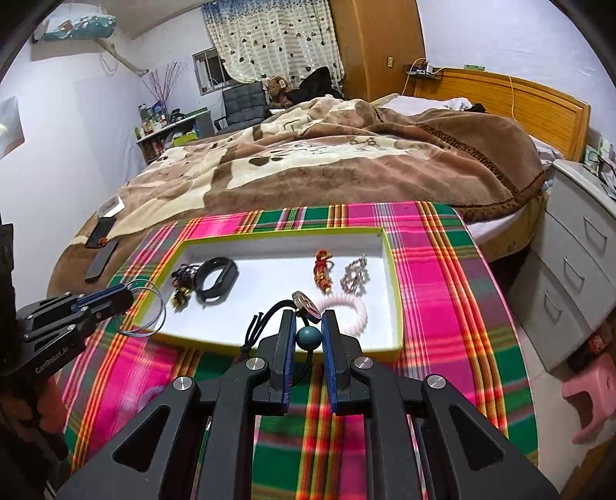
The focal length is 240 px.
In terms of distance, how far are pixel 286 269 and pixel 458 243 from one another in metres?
0.23

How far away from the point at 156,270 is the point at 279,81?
7.714 feet

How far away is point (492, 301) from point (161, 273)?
40.4 cm

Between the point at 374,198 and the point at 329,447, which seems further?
the point at 374,198

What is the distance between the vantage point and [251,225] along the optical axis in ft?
1.23

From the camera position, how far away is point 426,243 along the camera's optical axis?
0.28 m

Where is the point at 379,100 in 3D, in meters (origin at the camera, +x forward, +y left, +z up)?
(1.472, -0.566, 1.212)

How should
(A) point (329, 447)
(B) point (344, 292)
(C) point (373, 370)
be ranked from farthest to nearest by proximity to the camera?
(B) point (344, 292) → (A) point (329, 447) → (C) point (373, 370)

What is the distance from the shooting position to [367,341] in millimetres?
200

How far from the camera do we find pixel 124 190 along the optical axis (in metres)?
0.79

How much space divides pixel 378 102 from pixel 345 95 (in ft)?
2.77

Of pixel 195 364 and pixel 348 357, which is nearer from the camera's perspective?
pixel 348 357

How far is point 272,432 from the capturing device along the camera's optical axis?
0.15 m

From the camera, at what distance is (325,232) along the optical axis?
0.28m

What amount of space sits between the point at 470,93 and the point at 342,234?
1.47m

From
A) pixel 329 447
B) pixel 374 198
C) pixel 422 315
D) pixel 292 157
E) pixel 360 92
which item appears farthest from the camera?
pixel 360 92

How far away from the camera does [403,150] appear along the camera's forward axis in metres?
0.72

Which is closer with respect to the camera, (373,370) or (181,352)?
(373,370)

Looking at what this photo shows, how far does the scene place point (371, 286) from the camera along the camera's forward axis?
24.7 centimetres

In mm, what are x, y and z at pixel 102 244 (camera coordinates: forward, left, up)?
(559, 664, 45)

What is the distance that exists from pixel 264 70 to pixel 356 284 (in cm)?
260.3

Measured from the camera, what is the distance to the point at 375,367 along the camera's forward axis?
73mm

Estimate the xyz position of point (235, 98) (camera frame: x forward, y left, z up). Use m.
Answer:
(1.968, 0.739, 1.657)
